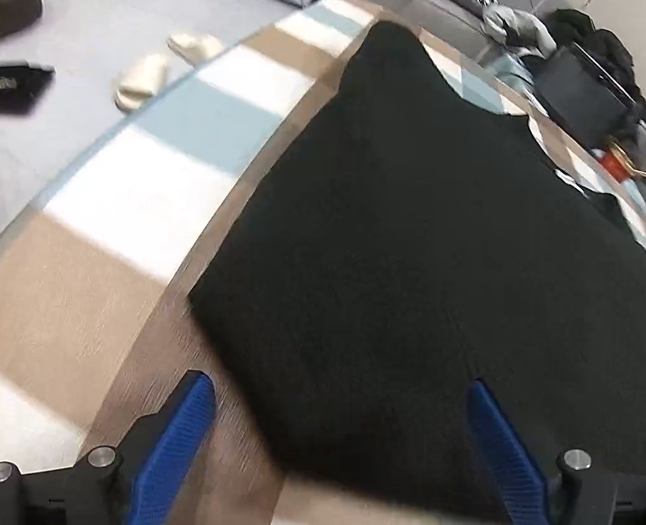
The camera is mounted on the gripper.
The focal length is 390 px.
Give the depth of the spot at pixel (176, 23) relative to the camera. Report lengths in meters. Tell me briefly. 1.207 meters, roughly.
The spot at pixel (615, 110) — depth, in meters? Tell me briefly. Roughly 0.813 meters.
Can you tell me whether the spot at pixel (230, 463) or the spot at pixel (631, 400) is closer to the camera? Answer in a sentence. That's the spot at pixel (230, 463).
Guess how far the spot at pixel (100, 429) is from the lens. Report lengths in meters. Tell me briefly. About 0.093 meters from the camera.
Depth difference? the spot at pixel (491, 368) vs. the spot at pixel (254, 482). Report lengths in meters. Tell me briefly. By about 0.050 meters.
